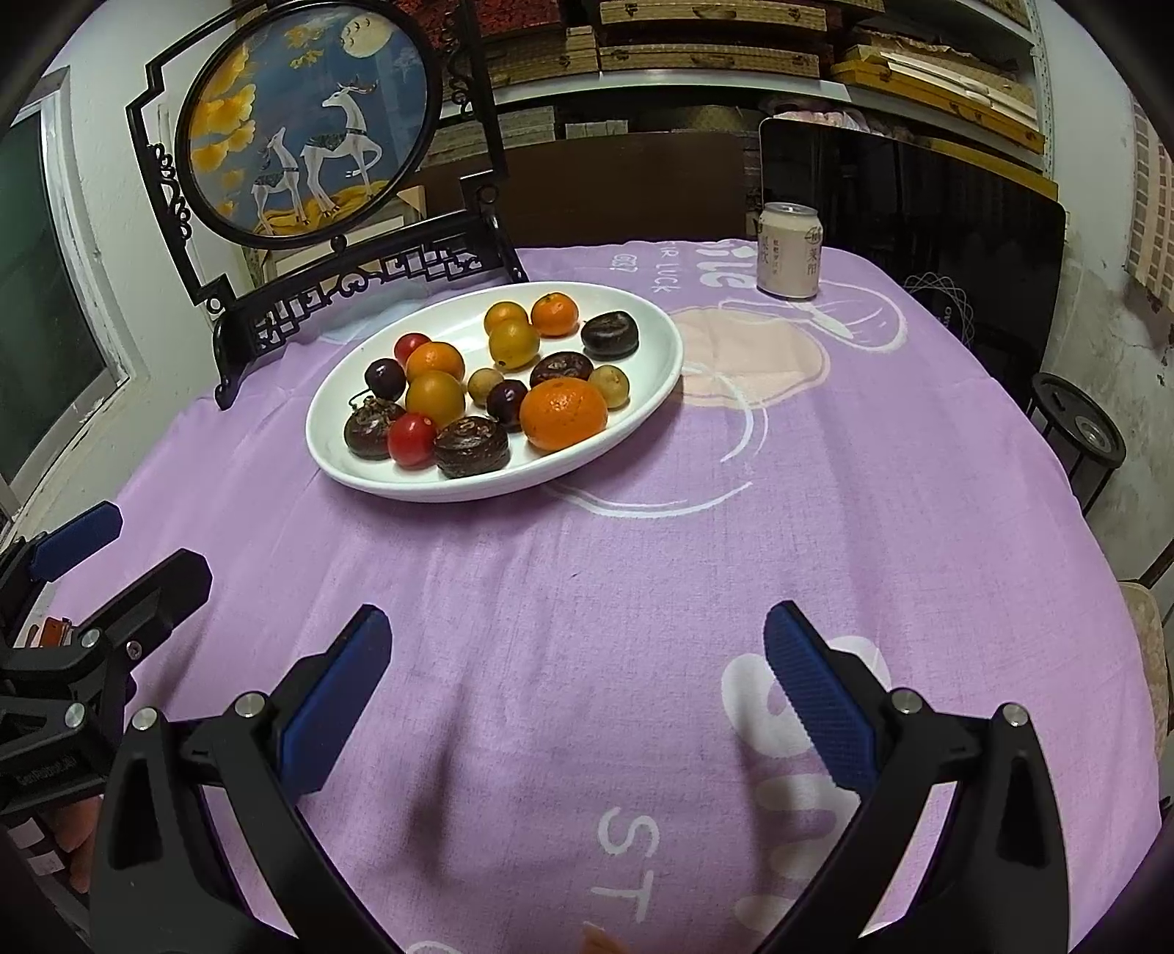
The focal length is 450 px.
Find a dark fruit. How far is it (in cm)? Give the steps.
Location: (475, 445)
Edge pixels: (434, 452), (507, 439)
Apparent span = sqrt((507 - 434)**2 + (452 - 439)**2) = 74 px
True span ~ 4.1 cm
Distance = focal length * true span / apparent span = 450 * 4.1 / 74 = 24.9 cm
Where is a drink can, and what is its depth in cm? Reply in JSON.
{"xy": [789, 230], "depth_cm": 33.8}
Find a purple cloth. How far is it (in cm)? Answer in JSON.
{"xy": [577, 740], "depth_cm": 14.6}
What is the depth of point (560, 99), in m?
0.84
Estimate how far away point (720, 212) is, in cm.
92.2
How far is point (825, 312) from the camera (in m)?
0.36
